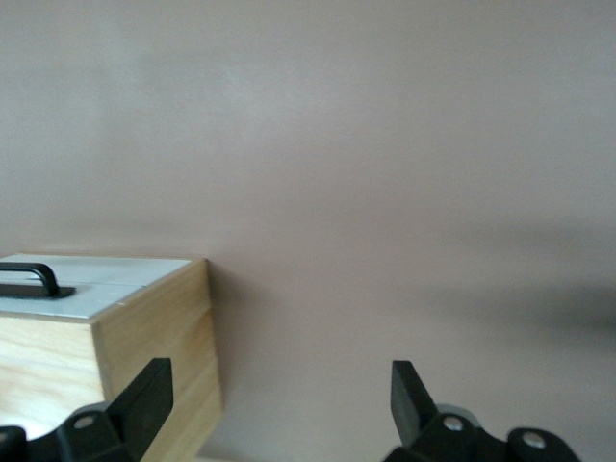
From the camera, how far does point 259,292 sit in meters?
0.515

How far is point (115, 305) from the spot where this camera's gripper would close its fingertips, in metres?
0.277

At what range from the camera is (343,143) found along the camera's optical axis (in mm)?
442

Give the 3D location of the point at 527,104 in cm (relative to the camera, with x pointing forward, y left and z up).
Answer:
(38.7, -22.8, 13.4)

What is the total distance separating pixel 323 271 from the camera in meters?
0.486

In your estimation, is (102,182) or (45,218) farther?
(45,218)

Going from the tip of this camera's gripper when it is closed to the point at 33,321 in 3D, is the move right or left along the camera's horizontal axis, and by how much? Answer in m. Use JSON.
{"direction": "left", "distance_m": 0.248}

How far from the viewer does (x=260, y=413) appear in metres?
0.564

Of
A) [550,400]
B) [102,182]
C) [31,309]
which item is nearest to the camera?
[31,309]

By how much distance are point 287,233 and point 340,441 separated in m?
0.319

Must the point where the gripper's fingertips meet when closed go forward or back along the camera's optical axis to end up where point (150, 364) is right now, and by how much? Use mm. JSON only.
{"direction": "back", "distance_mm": 24}

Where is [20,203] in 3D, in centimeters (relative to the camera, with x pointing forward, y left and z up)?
(58.3, 45.8, 4.6)

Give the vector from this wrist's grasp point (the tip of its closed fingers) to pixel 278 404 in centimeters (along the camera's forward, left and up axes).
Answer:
(38.8, 3.7, -19.7)

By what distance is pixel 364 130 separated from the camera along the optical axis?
43.3 cm

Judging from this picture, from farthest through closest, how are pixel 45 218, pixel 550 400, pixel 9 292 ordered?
pixel 45 218 → pixel 550 400 → pixel 9 292

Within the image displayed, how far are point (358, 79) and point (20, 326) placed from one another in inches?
16.84

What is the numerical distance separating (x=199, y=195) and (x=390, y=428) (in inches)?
16.38

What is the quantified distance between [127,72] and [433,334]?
0.523 m

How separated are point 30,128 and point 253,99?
1.171ft

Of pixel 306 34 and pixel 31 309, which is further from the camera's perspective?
pixel 306 34

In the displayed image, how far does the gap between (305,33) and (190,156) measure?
0.694ft

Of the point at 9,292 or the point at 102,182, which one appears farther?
the point at 102,182

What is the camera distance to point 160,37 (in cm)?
46.6

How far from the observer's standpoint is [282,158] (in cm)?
46.4

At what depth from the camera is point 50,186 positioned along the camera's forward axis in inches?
22.10

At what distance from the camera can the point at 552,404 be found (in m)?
0.454

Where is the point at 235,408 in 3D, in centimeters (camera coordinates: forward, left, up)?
(57.3, 11.6, -27.3)
